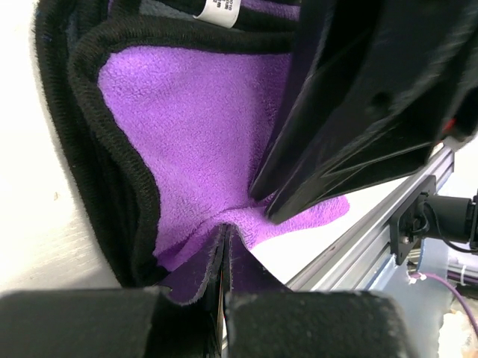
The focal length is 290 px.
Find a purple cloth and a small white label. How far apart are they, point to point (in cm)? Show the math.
Purple cloth: at (196, 111), depth ≈ 13.0 cm
Small white label: at (221, 13), depth ≈ 12.4 cm
Offset across the image ≈ 4.3 cm
Depth offset = 13.0 - 12.4 = 0.6 cm
Distance = √(offset across the image² + depth offset²) = √(4.3² + 0.6²) = 4.3 cm
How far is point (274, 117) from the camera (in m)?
0.165
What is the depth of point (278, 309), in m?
0.032
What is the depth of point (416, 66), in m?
0.077
